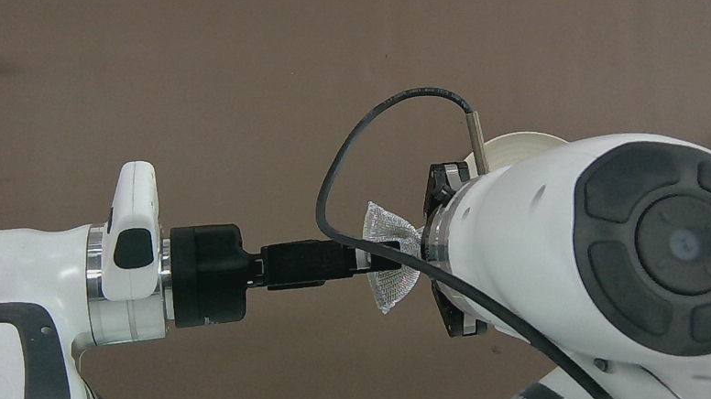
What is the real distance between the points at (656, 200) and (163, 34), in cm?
81.8
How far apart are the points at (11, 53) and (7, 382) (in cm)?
67.5
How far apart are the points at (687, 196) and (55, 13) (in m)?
0.914
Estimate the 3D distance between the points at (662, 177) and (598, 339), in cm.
5.7
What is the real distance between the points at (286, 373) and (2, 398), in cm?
50.2
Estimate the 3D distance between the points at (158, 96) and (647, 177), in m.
0.792
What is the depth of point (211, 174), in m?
0.861
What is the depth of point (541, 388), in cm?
26.3
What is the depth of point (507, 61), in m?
0.880
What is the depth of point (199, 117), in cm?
87.7
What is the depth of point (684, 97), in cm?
87.7
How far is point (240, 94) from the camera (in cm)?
87.8
